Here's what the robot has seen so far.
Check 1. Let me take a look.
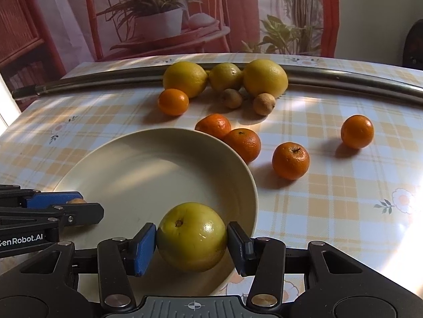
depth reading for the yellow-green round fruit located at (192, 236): 12 cm
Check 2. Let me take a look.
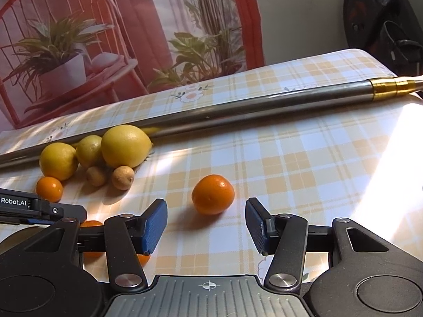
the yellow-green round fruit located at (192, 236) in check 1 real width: 4 cm
